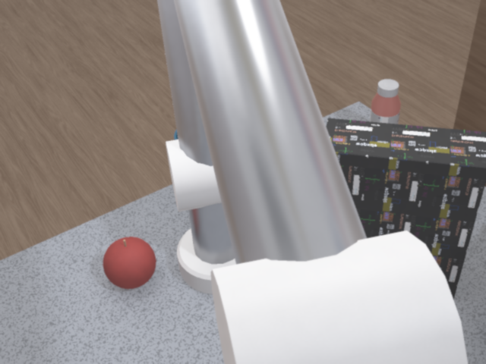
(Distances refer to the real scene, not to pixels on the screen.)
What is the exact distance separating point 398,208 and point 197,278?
0.257m

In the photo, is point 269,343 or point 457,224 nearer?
point 269,343

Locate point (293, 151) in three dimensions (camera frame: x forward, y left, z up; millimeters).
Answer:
(292, -23, 14)

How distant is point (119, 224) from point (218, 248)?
0.196 metres

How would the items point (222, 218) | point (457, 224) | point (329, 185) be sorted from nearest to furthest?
point (329, 185) < point (457, 224) < point (222, 218)

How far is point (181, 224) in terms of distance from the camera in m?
0.891

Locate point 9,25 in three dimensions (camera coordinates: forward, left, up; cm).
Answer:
(338.3, 124.3, 83.5)

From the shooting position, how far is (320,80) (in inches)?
111.61

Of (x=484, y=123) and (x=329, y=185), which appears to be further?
(x=484, y=123)

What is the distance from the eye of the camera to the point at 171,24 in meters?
0.601

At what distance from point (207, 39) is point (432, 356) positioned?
7.71 inches

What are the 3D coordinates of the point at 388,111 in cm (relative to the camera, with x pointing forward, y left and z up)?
(94.5, -21.6, 10.6)

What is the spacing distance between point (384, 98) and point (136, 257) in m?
0.436

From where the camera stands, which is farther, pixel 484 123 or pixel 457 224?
pixel 484 123

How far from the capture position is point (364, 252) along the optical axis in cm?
26.2

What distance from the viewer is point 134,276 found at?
77.3 centimetres

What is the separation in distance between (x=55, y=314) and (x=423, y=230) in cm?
45.2

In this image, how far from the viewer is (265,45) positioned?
1.076 feet

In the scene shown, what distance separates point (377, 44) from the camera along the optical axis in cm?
305.4

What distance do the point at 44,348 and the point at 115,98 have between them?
2.155m

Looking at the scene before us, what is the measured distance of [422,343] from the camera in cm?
24.0

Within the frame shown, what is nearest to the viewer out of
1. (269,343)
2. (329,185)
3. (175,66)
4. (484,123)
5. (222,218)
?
(269,343)

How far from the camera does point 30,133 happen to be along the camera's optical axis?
2637 mm
